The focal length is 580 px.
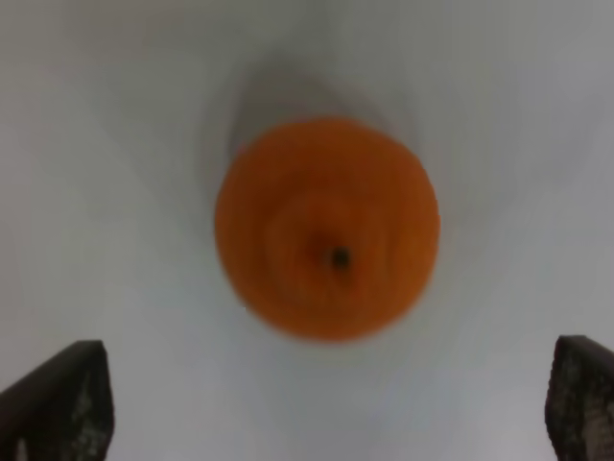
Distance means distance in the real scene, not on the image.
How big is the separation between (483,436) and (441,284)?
6.6 cm

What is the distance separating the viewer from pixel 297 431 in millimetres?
248

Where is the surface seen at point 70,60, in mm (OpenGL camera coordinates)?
(-96, 69, -239)

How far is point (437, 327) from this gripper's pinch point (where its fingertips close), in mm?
135

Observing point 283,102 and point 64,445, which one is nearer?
point 64,445

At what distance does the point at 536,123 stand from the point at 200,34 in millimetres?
141

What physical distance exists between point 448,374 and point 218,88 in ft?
0.497

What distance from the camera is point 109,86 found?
0.785 feet

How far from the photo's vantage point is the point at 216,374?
247 millimetres

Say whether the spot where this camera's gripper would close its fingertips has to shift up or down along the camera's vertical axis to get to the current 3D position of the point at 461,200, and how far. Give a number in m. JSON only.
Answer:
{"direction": "up", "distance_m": 0.043}

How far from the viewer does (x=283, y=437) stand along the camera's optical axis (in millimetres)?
249

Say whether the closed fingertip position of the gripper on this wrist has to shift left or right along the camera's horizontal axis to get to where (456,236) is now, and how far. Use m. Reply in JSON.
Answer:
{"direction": "right", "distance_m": 0.058}

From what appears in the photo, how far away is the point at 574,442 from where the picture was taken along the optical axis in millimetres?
119

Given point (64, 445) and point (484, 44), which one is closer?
point (64, 445)

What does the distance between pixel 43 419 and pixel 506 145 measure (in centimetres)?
19.9

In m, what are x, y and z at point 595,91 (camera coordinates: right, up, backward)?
(0.115, 0.056, -0.238)

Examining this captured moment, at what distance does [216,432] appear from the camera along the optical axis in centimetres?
24.9

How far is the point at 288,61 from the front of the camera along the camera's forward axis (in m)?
0.238

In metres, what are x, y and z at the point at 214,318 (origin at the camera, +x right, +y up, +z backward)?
(-0.040, -0.036, -0.245)

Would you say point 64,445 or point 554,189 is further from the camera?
point 554,189

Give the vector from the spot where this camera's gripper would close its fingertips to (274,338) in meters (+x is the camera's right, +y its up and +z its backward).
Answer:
(-0.017, -0.015, -0.125)

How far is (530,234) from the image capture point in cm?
24.1

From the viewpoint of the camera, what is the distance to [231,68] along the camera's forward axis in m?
0.238

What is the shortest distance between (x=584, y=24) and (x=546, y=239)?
8.7 centimetres

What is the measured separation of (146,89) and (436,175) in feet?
0.404
